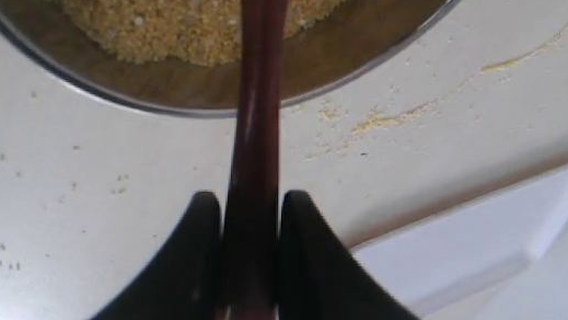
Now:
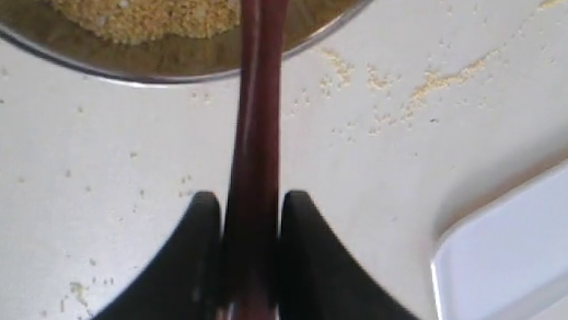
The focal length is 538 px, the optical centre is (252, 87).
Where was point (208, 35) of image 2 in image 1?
[209, 64]
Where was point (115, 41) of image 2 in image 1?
[119, 57]
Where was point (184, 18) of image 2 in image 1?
[191, 43]
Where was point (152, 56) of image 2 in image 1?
[155, 79]
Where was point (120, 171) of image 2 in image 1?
[59, 161]
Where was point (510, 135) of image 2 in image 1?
[423, 176]
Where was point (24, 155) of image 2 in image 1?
out of view
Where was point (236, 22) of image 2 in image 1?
[238, 55]
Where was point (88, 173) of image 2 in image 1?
[24, 159]
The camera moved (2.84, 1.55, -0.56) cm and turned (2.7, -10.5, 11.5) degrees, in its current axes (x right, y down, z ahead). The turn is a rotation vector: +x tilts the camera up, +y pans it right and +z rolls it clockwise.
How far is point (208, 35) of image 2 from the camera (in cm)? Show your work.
Same point in image 1: (209, 64)
Lens distortion: small
With the camera's turn undone = (209, 64) rotated by (-2.7, 10.5, -11.5) degrees = (306, 88)
Shift in x = 306 - 208 = 98 px
Pixels from centre = 306 - 252 = 54 px
Depth = (focal length * move right - pixels from centre * move ahead) / shift = (538 * 2.84 - 54 * (-0.56)) / 98 = (1527.92 - (-30.24)) / 98 = 1558.16 / 98 = 15.9 cm
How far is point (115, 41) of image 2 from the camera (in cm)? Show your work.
Same point in image 1: (119, 57)
Lens distortion: small
With the camera's turn undone = (119, 57) rotated by (-2.7, 10.5, -11.5) degrees = (219, 99)
Shift in x = 219 - 115 = 104 px
Pixels from centre = 219 - 252 = -33 px
Depth = (focal length * move right - pixels from centre * move ahead) / shift = (538 * 2.84 - (-33) * (-0.56)) / 104 = (1527.92 - 18.48) / 104 = 1509.44 / 104 = 14.5 cm
